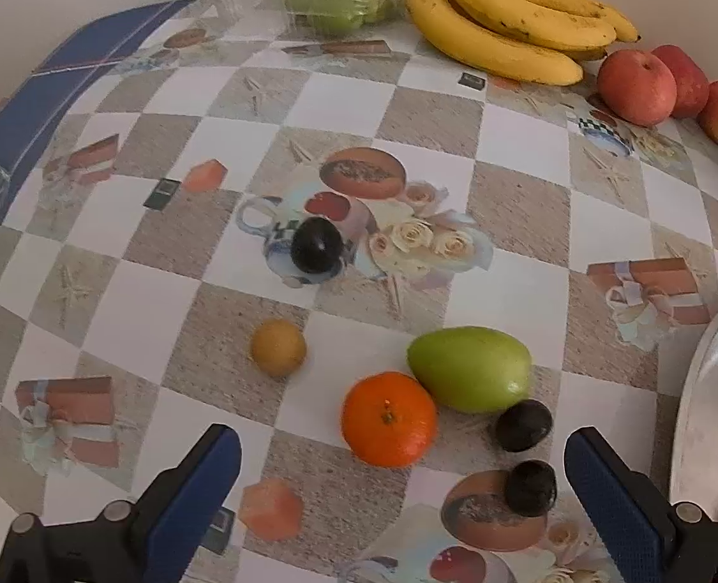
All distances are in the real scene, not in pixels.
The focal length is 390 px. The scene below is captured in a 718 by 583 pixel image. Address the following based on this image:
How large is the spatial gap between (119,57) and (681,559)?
55.7 cm

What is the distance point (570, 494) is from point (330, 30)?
1.279 ft

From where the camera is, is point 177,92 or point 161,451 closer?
point 161,451

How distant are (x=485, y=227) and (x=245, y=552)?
213mm

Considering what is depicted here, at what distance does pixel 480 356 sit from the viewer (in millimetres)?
150

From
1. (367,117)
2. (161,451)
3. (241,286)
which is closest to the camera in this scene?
(161,451)

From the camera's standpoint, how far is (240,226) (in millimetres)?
221

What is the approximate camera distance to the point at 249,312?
199 mm

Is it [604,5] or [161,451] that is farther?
[604,5]

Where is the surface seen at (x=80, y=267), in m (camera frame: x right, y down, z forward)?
(-0.189, -0.019, 0.216)

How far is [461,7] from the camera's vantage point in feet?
0.849

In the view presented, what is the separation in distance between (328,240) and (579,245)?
0.486 feet

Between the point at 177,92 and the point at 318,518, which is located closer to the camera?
the point at 318,518

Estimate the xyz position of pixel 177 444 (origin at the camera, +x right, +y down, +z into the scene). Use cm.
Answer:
(-9.2, 7.4, 17.0)

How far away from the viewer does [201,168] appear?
0.794ft

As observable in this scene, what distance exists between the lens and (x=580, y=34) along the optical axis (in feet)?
0.750

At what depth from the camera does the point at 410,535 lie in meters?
0.150

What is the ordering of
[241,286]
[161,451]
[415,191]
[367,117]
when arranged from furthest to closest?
[367,117] > [415,191] > [241,286] > [161,451]

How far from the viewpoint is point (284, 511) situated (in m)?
0.157

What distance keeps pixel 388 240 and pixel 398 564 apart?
164mm

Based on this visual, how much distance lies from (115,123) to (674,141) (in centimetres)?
49.7

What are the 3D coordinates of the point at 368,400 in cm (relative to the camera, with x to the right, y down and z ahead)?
(0.3, 4.2, 14.9)

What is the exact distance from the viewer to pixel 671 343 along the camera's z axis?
0.592ft
